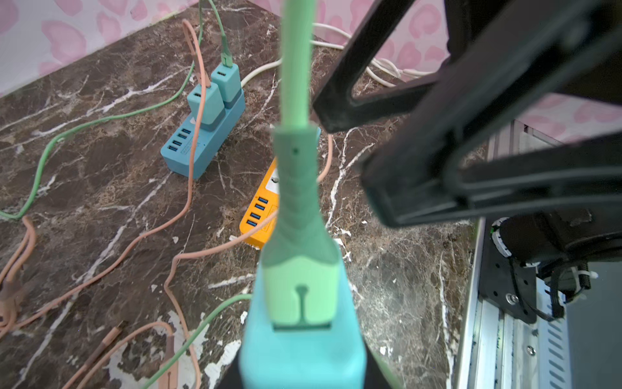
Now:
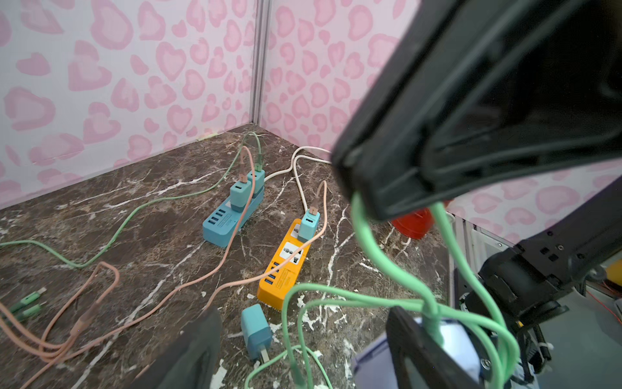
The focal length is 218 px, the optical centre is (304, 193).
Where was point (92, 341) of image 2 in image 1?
[48, 304]
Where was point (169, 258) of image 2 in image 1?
[128, 198]
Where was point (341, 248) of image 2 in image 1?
[348, 169]
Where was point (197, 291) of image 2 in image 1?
[167, 236]
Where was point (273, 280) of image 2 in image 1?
[258, 221]
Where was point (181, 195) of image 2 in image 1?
[134, 111]
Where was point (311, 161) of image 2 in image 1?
[312, 46]
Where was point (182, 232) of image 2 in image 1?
[140, 162]
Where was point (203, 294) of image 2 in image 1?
[175, 239]
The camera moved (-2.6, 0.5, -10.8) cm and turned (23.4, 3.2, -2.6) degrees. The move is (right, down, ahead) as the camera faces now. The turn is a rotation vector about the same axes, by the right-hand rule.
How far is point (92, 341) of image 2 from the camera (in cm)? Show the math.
In image 1: (48, 304)
Lens distortion: small, but non-square pixels can throw off triangulation
Depth by eye ≈ 25.7 cm
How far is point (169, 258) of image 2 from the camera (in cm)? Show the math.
In image 1: (128, 198)
Lens distortion: small
With the camera's turn undone = (128, 198) rotated by (-23.4, -3.2, 2.6) degrees = (86, 286)
Disparity in x = 86 - 169 = -83 px
Pixels from centre = 86 - 304 = -218 px
Depth = (focal length * move right - pixels from centre * move ahead) / disparity = (218 * (-2.6) - (-218) * (-10.8)) / (-83) = (-566.8 - 2354.4) / (-83) = -2921.2 / (-83) = 35.2 cm
